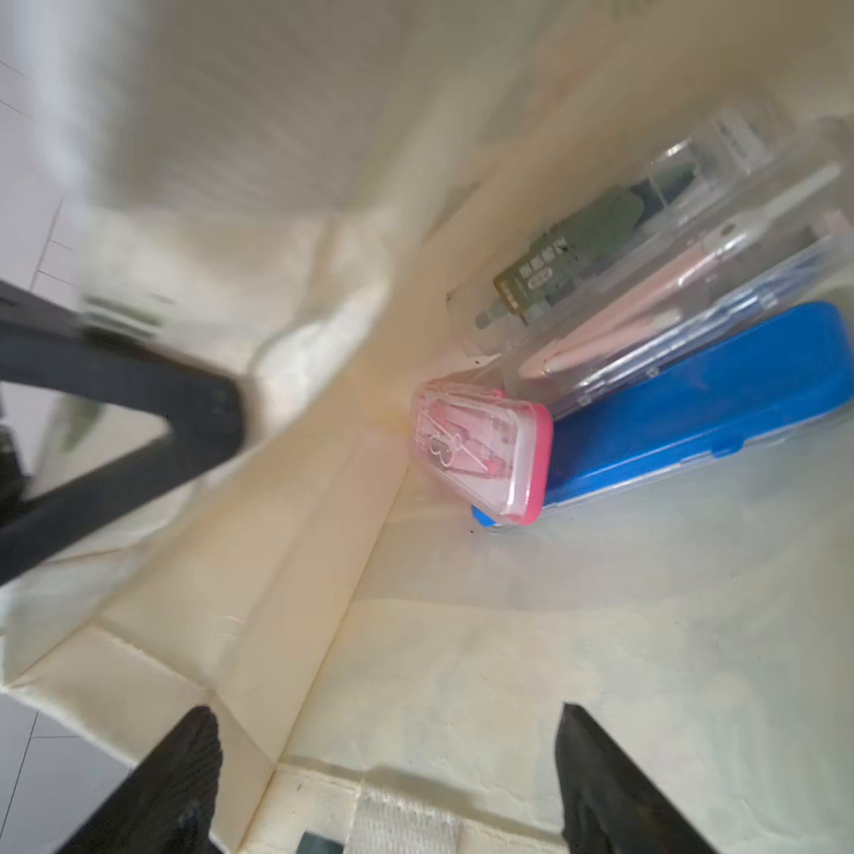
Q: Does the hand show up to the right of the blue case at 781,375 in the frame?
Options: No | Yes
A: No
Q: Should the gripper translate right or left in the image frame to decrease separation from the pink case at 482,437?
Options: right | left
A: right
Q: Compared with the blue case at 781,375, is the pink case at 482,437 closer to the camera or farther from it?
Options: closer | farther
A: farther
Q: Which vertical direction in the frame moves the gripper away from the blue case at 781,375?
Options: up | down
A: down
